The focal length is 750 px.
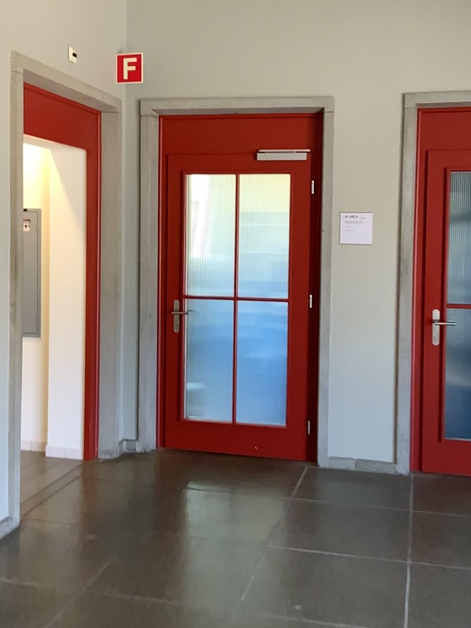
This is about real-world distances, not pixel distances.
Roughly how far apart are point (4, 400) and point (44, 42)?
6.40 ft

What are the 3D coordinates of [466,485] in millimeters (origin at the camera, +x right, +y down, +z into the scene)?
(1440, 1069, 4770)

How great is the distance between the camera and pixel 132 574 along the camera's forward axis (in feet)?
11.5

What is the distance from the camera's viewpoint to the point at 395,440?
500 centimetres

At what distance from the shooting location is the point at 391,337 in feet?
16.3

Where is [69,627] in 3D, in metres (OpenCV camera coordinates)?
(-0.65, 1.22, 3.05)

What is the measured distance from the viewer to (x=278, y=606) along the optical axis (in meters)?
3.25

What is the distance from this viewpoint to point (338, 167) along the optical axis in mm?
4922

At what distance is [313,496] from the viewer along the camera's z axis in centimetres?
454

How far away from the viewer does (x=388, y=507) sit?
4383 millimetres

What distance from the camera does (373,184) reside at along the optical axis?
489cm

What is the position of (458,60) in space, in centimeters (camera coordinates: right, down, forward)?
(144, -163, 471)

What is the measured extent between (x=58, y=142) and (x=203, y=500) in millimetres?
2308

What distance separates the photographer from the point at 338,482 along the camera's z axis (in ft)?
15.8
